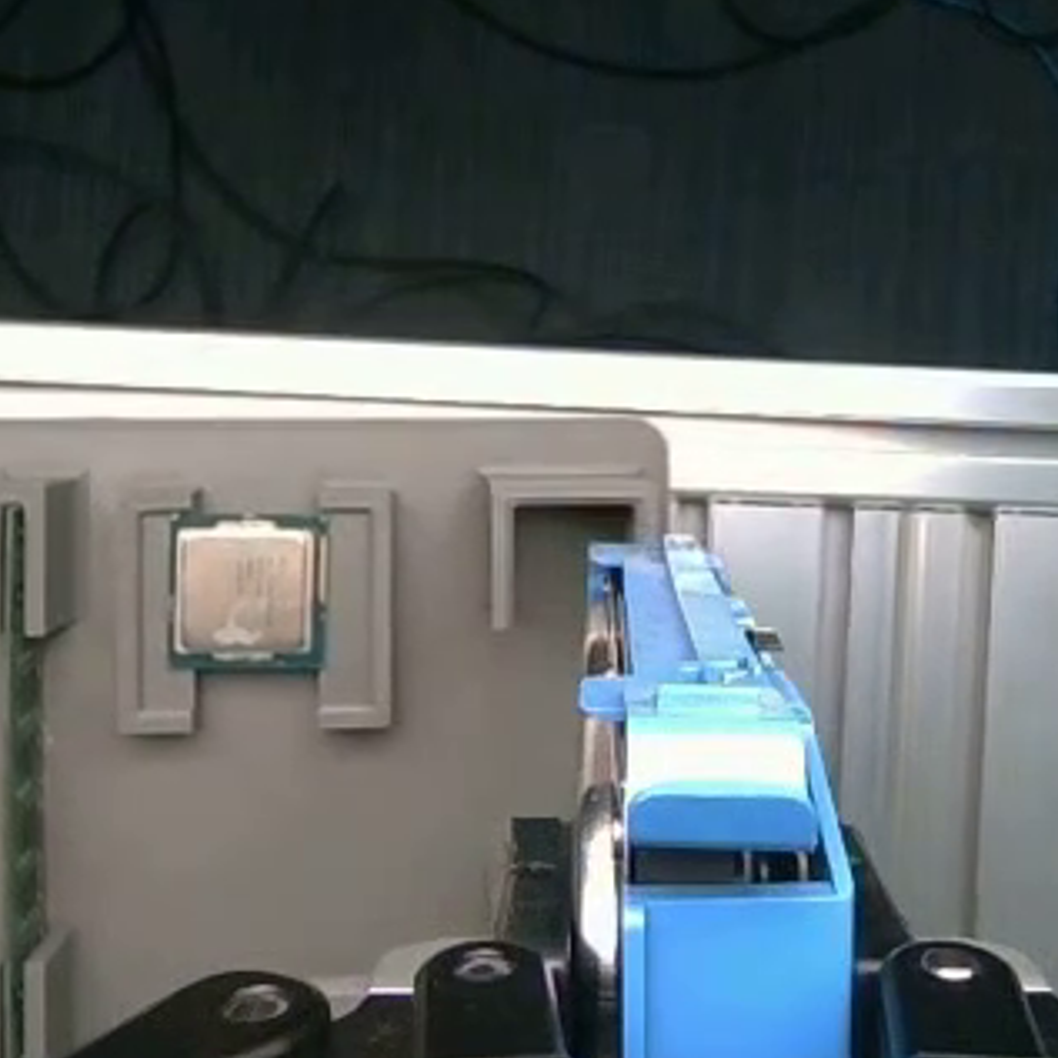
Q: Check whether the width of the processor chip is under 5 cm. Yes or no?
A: yes
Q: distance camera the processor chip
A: 32 cm
